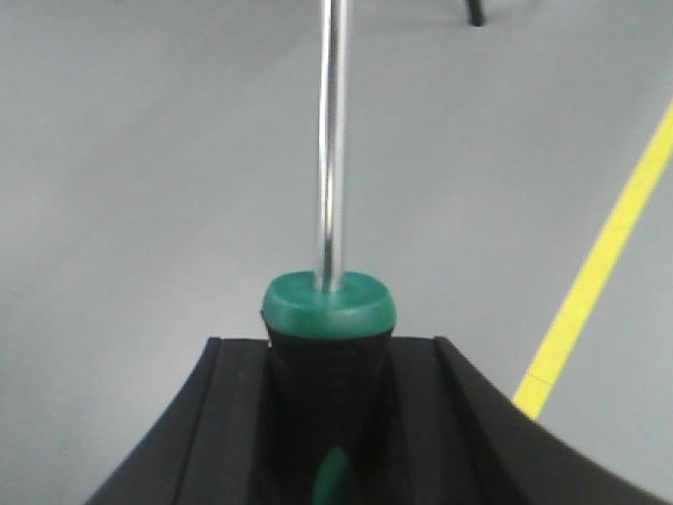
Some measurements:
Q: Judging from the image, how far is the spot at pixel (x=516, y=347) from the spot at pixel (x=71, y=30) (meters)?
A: ~1.960 m
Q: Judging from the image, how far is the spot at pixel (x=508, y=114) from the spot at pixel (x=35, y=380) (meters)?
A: ~1.435 m
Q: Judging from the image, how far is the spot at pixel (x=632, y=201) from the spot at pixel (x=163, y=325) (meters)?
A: ~1.214 m
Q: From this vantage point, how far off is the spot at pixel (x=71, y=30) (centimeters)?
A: ~216.2 cm
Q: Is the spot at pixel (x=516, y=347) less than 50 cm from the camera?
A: no
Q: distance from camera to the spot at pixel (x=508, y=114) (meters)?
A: ~1.658 m
